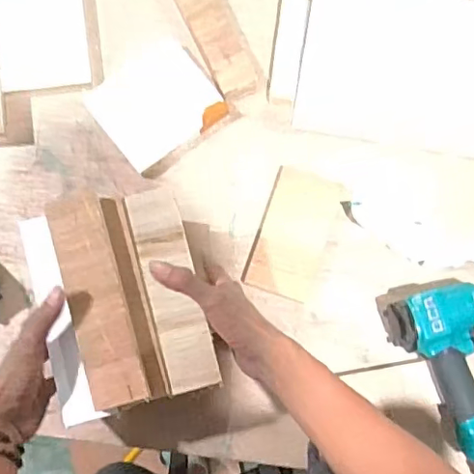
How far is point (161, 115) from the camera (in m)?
0.64
